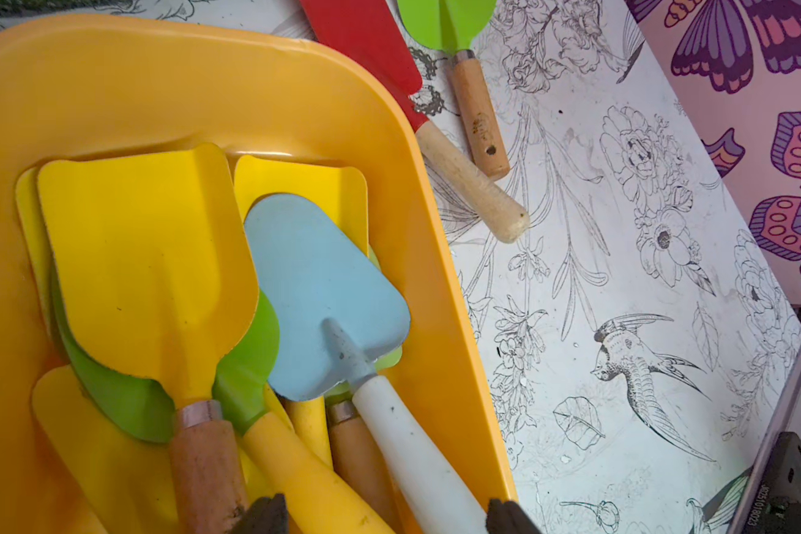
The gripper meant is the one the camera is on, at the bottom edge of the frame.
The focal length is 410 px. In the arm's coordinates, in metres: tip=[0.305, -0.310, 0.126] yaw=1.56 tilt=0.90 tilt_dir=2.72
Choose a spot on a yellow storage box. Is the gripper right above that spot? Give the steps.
Yellow storage box: at (89, 81)
Spot straight below the gripper: (314, 493)
Error right in the image ≈ -0.091 m
Error up in the image ≈ 0.132 m
Image right, in the arm's axes = (cos(yaw), sin(yaw)) = (cos(1.56), sin(1.56)) = (0.011, 1.000)
Image up, in the arm's axes = (-sin(yaw), cos(yaw)) = (-1.000, 0.011)
Move = error right × image right + error up × image up = -0.091 × (0.011, 1.000) + 0.132 × (-1.000, 0.011) = (-0.133, -0.090) m
Target = tip + move = (0.305, -0.310) + (-0.133, -0.090) = (0.172, -0.400) m
Length of the move = √((-0.133)² + (-0.090)²) = 0.161 m
Lined up (within 0.02 m)? 0.161 ≥ 0.02, so no
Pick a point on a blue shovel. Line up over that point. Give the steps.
Blue shovel: at (329, 297)
Spot straight below the gripper: (314, 493)
Error right in the image ≈ 0.009 m
Error up in the image ≈ 0.076 m
Image right, in the arm's axes = (cos(yaw), sin(yaw)) = (cos(1.56), sin(1.56)) = (0.011, 1.000)
Image up, in the arm's axes = (-sin(yaw), cos(yaw)) = (-1.000, 0.011)
Move = error right × image right + error up × image up = 0.009 × (0.011, 1.000) + 0.076 × (-1.000, 0.011) = (-0.076, 0.010) m
Target = tip + move = (0.305, -0.310) + (-0.076, 0.010) = (0.229, -0.300) m
Length of the move = √((-0.076)² + 0.010²) = 0.077 m
Lined up before moving (within 0.02 m)? 0.077 ≥ 0.02, so no
